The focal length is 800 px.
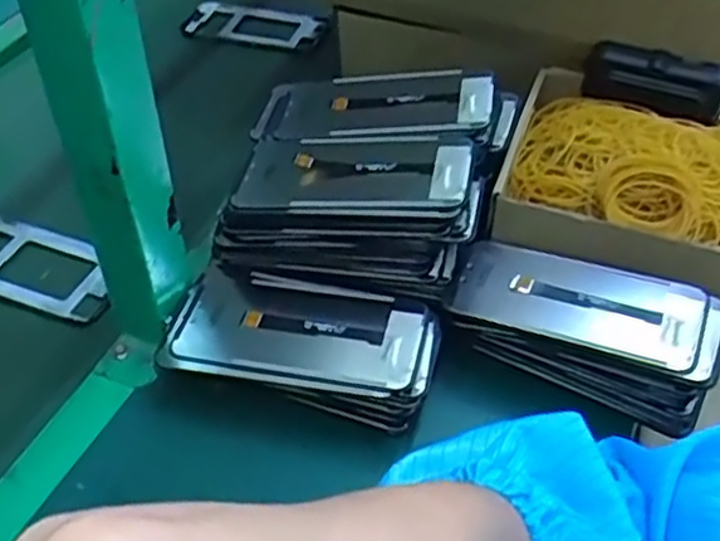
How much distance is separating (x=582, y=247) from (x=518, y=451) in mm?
311

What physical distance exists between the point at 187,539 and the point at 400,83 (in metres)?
0.496

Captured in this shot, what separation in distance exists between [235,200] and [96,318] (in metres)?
0.155

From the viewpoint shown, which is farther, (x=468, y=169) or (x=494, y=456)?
(x=468, y=169)

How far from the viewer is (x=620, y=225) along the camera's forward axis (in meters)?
0.558

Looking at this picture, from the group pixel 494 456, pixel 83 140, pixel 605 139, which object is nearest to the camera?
pixel 494 456

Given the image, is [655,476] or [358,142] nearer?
[655,476]

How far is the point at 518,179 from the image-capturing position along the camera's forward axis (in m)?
0.599

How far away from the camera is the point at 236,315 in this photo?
20.67 inches

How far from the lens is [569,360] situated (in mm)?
523

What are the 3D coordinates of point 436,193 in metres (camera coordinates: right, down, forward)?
(0.048, -0.048, 0.498)

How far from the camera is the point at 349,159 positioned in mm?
539

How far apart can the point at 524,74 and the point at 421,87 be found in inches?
7.57

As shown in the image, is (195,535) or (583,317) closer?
(195,535)

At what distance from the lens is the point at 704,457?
35.5 centimetres

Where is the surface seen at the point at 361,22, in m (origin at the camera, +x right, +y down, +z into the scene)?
(0.001, -0.224, 0.722)

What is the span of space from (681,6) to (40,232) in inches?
20.85

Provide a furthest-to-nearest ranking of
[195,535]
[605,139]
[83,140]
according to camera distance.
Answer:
[605,139]
[83,140]
[195,535]

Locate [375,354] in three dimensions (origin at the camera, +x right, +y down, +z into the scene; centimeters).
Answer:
(0.9, 5.2, 50.0)

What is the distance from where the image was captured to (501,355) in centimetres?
54.0

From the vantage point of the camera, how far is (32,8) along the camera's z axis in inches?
15.27

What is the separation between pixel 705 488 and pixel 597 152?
0.297m

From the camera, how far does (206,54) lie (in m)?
0.919
